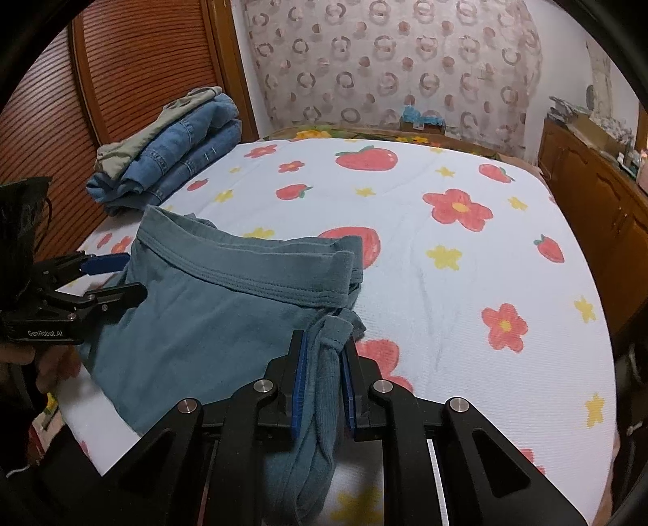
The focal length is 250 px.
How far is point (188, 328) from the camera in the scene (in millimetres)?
137

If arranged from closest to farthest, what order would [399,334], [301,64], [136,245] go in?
[399,334], [136,245], [301,64]

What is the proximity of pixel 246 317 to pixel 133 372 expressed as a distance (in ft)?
0.274

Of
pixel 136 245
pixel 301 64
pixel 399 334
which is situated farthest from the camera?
pixel 301 64

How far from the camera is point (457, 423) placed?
0.059 meters

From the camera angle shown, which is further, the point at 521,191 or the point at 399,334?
the point at 521,191

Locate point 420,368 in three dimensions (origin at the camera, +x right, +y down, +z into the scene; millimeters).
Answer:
(45, 43, 114)

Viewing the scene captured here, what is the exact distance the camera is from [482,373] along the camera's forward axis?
0.106m

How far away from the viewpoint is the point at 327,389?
9.9cm

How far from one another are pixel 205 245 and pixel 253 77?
85.00 inches

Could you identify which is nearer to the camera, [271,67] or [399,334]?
[399,334]

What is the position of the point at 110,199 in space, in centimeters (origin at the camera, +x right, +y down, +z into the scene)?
(-29.5, -10.8, 25.1)

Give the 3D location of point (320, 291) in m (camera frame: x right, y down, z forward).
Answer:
(-0.003, 0.007, 0.135)

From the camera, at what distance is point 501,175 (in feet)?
0.761

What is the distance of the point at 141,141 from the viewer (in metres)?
0.232

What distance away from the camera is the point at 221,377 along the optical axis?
12.0 centimetres

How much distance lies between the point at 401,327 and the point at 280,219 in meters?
0.131

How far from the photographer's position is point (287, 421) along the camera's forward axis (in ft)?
0.219

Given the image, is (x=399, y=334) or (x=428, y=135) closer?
(x=399, y=334)

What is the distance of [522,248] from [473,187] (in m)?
0.089

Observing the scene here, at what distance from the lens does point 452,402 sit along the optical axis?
0.221 feet

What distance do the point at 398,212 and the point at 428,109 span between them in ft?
5.883

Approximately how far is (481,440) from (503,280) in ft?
0.394
